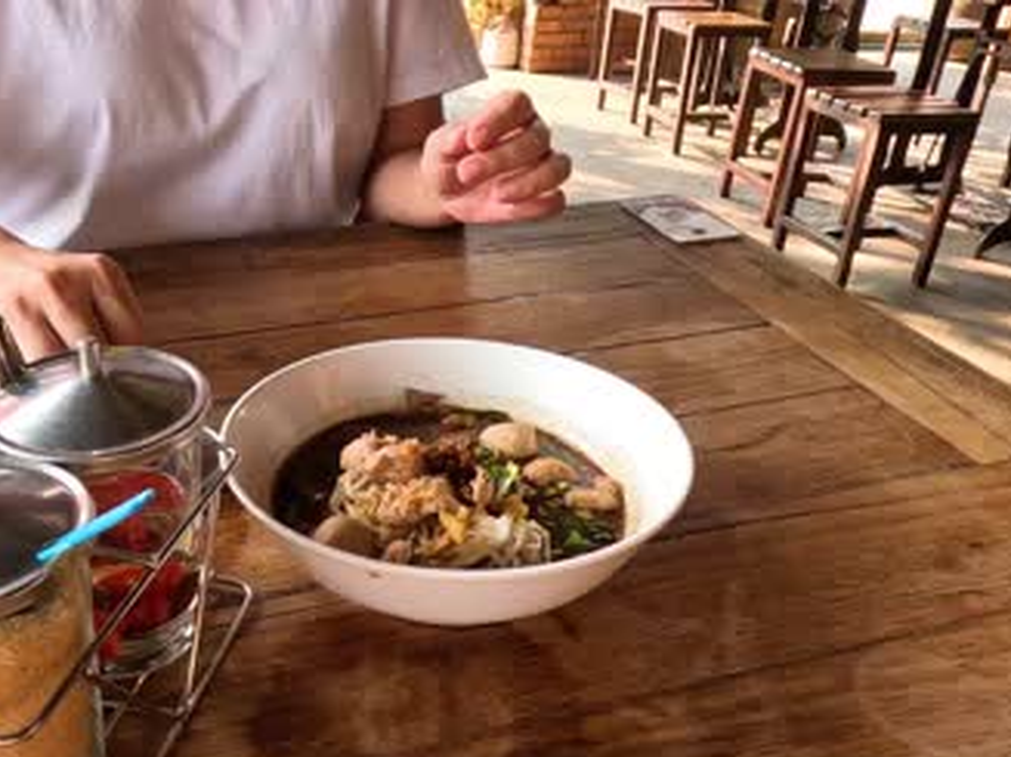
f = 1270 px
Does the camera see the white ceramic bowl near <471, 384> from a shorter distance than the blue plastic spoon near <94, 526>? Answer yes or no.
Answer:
No.
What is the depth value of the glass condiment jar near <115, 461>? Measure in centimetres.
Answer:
37.1 cm.
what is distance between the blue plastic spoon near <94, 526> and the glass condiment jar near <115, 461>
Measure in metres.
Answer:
0.043 m.
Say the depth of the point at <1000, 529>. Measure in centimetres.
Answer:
49.7 cm.
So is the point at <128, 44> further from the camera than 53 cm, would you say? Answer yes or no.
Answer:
Yes.
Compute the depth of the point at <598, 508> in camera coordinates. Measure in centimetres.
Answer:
48.3 cm.
